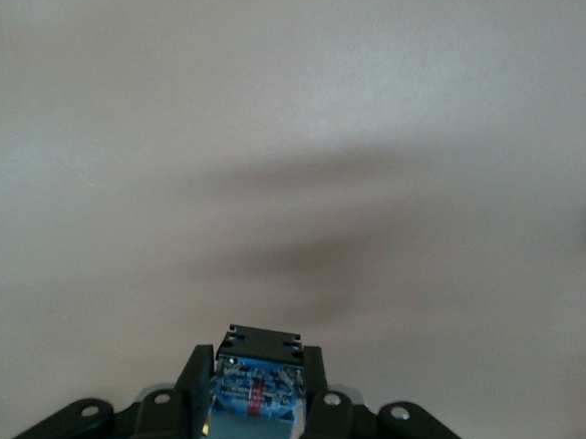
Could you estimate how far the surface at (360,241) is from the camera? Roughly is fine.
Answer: 15in
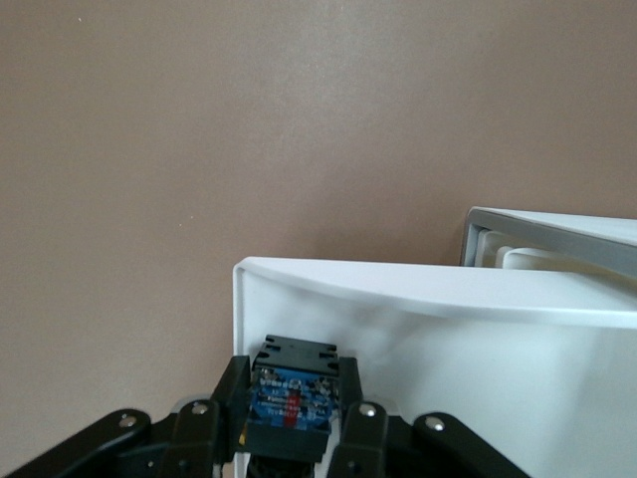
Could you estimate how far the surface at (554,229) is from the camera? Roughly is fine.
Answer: 7in
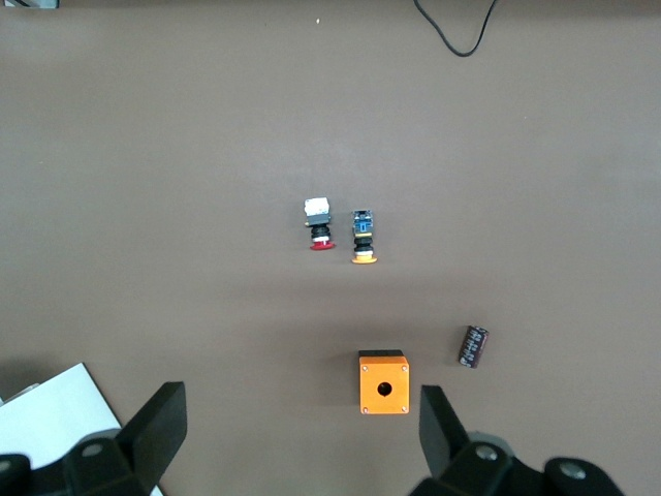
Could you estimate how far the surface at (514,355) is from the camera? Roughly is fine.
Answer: 26in
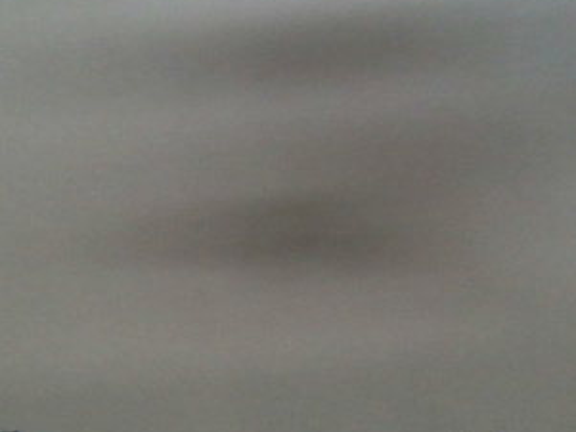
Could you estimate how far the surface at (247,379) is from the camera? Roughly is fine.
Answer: 16in
